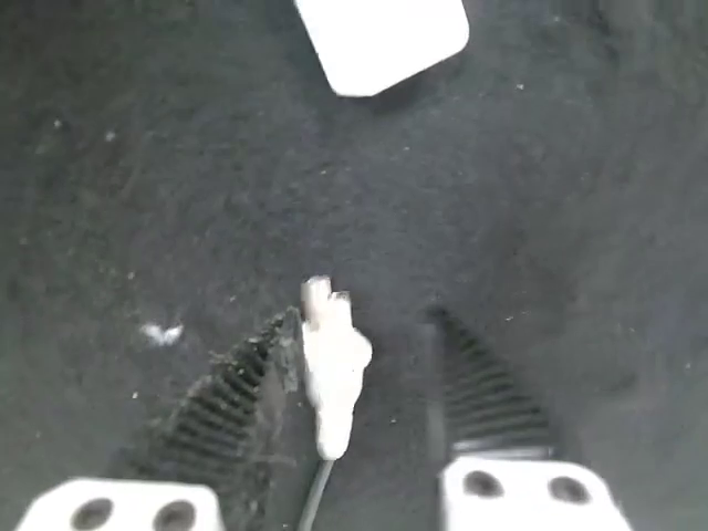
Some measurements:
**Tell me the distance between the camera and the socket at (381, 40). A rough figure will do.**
The range from the camera to the socket at (381, 40) is 11 cm.

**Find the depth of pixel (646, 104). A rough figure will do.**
The estimated depth of pixel (646, 104) from the camera is 15 cm.

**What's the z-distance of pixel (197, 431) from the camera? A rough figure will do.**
From the lens, pixel (197, 431) is about 9 cm away.

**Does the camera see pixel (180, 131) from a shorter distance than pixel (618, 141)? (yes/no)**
Yes

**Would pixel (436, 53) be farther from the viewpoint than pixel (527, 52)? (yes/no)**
No

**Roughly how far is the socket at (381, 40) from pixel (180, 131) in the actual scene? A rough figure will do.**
Between the socket at (381, 40) and pixel (180, 131), the distance is 5 cm.

